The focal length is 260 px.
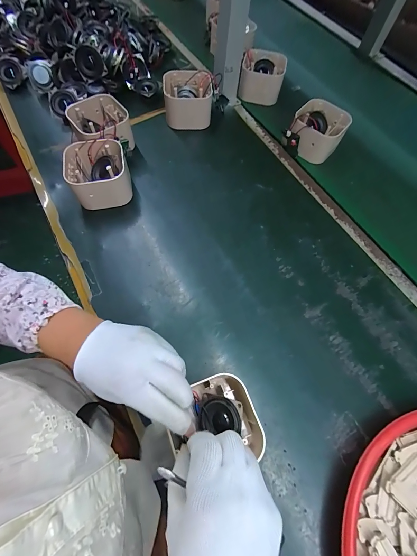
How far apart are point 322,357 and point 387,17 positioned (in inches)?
31.59

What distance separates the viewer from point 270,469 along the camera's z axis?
0.294 m

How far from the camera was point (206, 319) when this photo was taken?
363 millimetres

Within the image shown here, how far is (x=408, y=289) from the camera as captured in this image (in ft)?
1.279

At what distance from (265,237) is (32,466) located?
373 millimetres

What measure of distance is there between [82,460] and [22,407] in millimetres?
67

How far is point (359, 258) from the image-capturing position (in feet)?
1.330

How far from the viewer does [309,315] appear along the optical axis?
1.212 feet

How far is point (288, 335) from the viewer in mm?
358

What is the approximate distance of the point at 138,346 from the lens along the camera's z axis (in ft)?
0.845

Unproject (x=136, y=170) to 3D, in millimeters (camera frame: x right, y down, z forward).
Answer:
(-133, -197, 479)

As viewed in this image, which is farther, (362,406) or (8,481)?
(362,406)

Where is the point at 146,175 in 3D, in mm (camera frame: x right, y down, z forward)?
(-112, -186, 473)

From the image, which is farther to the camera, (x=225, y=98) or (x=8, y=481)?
(x=225, y=98)

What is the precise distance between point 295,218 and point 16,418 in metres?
0.426

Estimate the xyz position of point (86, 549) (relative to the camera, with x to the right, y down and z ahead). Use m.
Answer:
(-0.087, 0.195, 0.187)

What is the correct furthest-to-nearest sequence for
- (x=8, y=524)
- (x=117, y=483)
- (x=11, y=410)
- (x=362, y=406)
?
(x=362, y=406) > (x=117, y=483) > (x=11, y=410) > (x=8, y=524)

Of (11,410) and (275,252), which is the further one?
(275,252)

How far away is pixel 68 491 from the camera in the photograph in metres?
0.191

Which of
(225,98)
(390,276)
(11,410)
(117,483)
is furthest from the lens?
(225,98)

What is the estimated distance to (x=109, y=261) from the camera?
387 millimetres

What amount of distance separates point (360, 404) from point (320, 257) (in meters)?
0.208

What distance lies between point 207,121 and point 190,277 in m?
0.328
